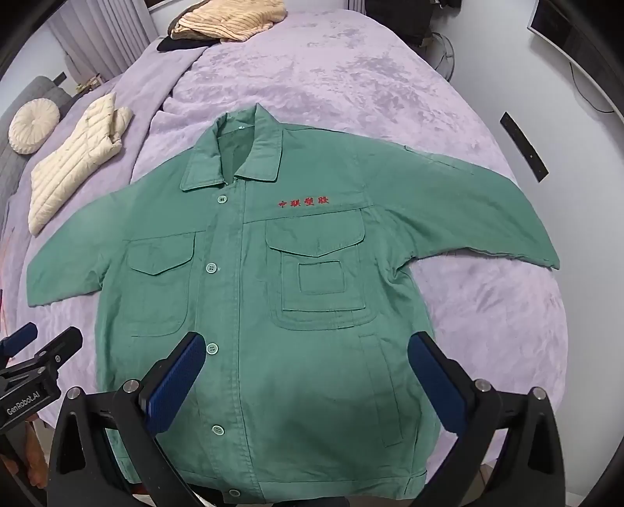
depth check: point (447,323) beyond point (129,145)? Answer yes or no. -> No.
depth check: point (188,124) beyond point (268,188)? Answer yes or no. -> Yes.
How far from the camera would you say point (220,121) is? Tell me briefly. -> Roughly 382 millimetres from the viewpoint.
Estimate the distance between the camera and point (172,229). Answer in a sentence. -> The depth is 345 millimetres.
